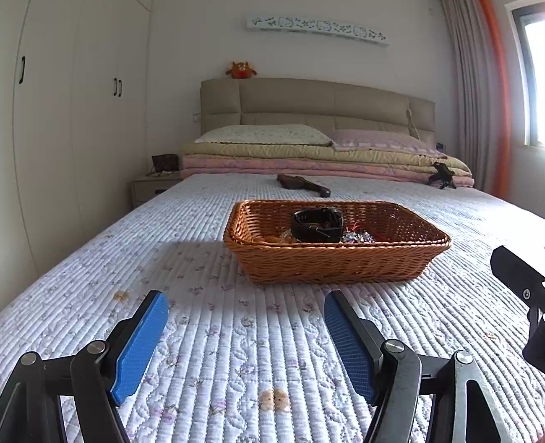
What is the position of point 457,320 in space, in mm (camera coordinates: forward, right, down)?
(219, 210, 107)

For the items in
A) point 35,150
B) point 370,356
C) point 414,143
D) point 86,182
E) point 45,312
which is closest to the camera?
point 370,356

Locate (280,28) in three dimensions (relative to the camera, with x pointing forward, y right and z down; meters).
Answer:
(1.597, 0.097, -1.482)

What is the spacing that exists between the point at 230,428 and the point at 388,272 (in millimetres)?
250

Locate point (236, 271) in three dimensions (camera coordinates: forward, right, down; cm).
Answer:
(32.8, -4.6, 6.4)

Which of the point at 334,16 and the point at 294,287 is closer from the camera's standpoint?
the point at 294,287

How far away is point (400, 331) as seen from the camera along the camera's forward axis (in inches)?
8.51

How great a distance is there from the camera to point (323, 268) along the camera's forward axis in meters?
0.28

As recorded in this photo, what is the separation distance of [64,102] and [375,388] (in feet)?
4.78

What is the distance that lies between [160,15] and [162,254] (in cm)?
226.3

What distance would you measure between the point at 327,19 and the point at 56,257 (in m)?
2.44

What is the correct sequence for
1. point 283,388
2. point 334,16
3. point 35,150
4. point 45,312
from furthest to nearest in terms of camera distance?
point 334,16
point 35,150
point 45,312
point 283,388

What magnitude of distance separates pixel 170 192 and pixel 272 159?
0.58m

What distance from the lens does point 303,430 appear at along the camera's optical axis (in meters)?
0.13

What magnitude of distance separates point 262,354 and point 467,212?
84.5 centimetres

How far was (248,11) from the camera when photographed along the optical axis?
156.5cm

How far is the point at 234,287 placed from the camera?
0.29 m

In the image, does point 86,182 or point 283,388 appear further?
point 86,182

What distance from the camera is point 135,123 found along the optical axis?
1632 mm

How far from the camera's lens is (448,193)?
103.6cm

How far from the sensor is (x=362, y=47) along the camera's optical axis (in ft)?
5.51

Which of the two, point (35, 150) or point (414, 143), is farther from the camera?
point (414, 143)

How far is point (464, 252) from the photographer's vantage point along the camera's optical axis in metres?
0.39
